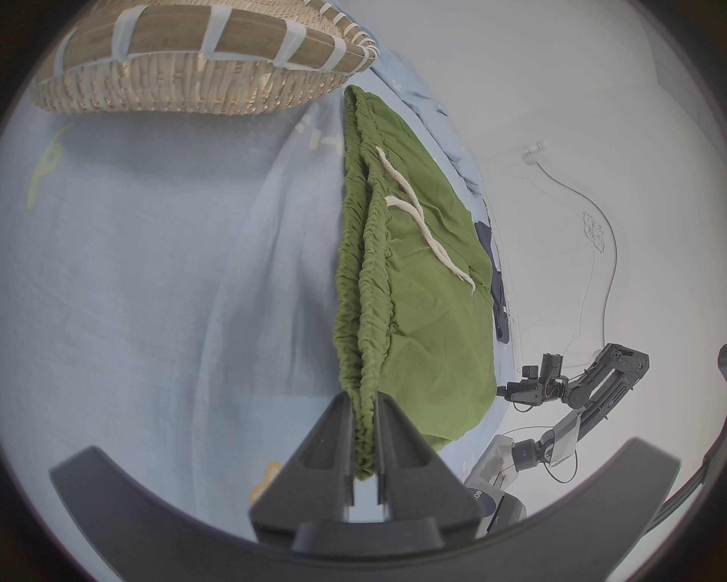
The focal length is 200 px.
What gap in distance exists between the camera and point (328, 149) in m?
0.15

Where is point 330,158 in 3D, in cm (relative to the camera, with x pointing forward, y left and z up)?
(14.6, 2.8, 11.2)

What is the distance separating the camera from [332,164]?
14.6cm

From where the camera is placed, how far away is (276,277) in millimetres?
101

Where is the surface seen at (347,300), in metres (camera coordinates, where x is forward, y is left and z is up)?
(0.107, 0.009, -0.005)

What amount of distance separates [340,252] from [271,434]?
10.8 centimetres

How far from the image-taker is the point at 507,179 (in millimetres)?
967

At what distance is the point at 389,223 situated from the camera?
15.4 centimetres

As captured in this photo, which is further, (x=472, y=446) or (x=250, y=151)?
(x=472, y=446)

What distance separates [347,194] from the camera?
138mm

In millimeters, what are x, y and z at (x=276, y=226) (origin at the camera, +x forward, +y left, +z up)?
(105, 50, 38)

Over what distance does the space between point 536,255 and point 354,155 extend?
1.11 meters

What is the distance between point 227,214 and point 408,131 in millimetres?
320

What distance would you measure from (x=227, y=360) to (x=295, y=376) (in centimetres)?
3.6

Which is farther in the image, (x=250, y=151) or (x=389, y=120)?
(x=389, y=120)

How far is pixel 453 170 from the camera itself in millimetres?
603

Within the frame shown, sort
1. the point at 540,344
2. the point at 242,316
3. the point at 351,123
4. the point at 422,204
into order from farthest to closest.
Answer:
the point at 540,344 > the point at 422,204 > the point at 351,123 > the point at 242,316

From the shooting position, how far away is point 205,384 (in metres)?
0.07

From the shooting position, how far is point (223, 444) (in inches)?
2.45

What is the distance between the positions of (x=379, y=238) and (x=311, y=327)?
0.07 m

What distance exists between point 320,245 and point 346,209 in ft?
0.11

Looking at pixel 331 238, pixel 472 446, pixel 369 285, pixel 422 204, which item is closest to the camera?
pixel 369 285

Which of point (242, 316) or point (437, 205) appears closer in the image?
point (242, 316)
